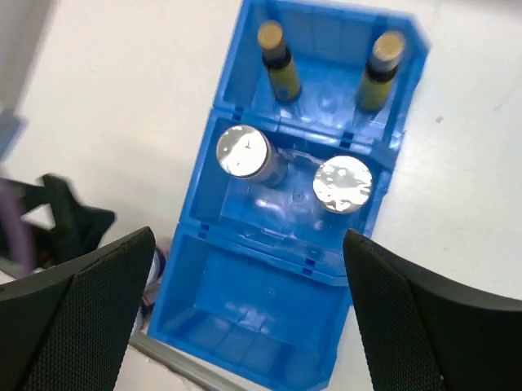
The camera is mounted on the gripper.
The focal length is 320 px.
gripper tip distance to the blue three-compartment bin at (254,300) = 37cm
the silver-lidded cylinder at (245,154) sideways correction = 1cm to the left
approach-axis distance from fingertips to the silver-lidded cylinder at (245,154) = 18cm
